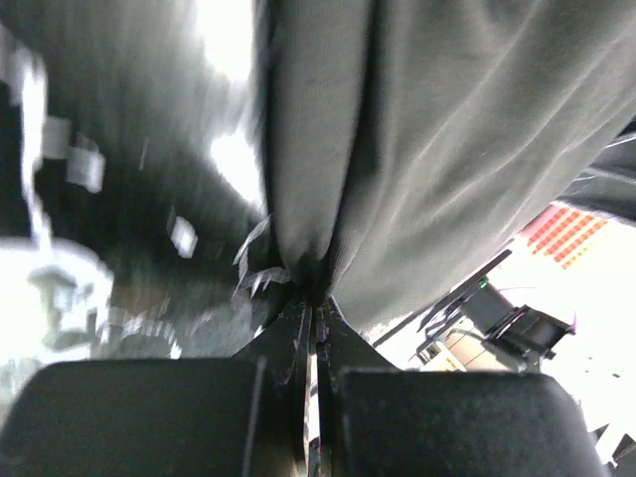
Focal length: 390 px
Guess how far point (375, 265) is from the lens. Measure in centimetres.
16.0 centimetres
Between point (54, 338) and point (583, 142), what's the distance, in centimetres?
23.7 centimetres
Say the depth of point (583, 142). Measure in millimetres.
199 millimetres
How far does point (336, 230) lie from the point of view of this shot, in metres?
0.120 metres
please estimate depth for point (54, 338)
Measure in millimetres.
79 millimetres
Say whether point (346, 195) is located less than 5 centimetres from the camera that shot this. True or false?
false
